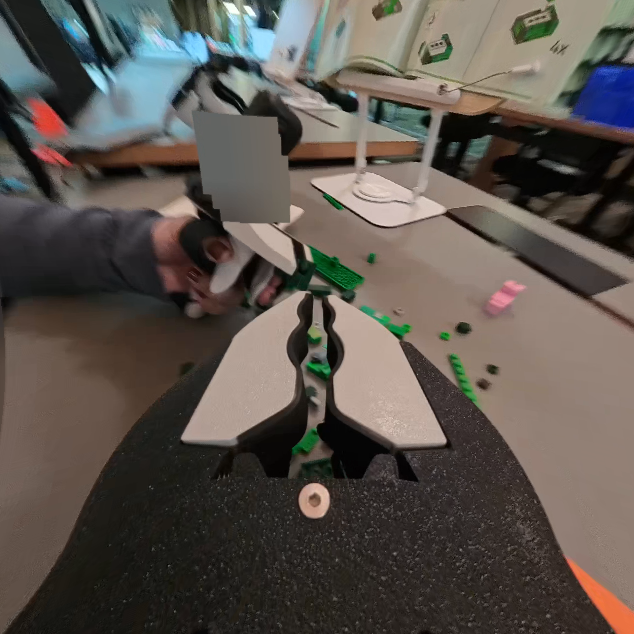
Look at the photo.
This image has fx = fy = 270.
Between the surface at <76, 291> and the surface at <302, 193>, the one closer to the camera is the surface at <76, 291>.
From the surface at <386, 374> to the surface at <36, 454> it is 8.8 in.
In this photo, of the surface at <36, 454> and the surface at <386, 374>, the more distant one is the surface at <36, 454>.
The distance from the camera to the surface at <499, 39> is 11.4 in.
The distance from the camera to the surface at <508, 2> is 10.9 in.
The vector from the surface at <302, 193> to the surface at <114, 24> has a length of 204.2 in.
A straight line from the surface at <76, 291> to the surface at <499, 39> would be 20.4 in long.
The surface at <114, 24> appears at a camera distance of 132.9 in.
